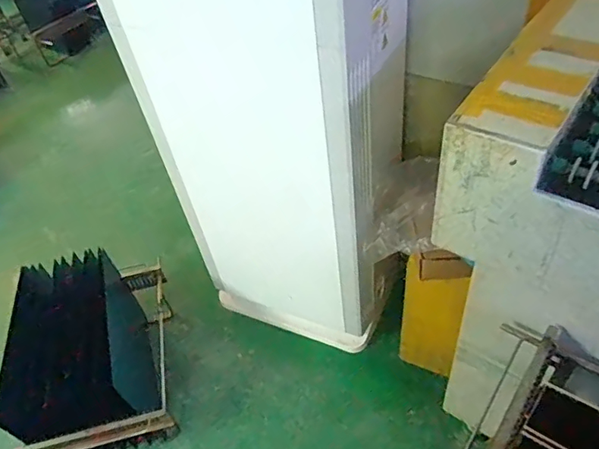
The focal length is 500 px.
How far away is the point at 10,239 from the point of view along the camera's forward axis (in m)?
2.437

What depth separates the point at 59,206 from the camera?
256.2cm

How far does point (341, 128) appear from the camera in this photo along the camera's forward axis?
3.529 feet

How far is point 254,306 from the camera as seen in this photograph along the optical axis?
1.811 m

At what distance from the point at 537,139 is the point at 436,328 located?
0.822 meters

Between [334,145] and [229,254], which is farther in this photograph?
[229,254]

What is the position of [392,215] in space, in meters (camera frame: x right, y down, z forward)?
(0.240, -0.022, 1.290)

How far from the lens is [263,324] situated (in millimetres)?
1862

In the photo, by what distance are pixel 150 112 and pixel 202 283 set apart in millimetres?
900

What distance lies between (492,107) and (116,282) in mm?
1403

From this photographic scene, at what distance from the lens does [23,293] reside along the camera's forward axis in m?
1.500

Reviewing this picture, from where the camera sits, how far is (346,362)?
5.556 ft

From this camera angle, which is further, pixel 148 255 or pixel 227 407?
pixel 148 255

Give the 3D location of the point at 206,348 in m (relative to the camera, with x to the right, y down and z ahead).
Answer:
(-0.340, 0.454, 1.803)

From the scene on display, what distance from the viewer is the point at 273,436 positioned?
5.075ft

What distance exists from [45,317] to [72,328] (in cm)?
9.1

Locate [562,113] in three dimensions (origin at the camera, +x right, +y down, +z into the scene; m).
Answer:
(0.386, -0.163, 0.737)

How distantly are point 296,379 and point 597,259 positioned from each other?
1166mm

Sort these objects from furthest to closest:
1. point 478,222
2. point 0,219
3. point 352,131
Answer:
point 0,219, point 352,131, point 478,222

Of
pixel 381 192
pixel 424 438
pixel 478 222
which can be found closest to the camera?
pixel 478 222

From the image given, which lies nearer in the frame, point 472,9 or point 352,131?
point 352,131

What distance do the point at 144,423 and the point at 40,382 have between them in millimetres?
312

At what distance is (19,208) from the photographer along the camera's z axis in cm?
258.1
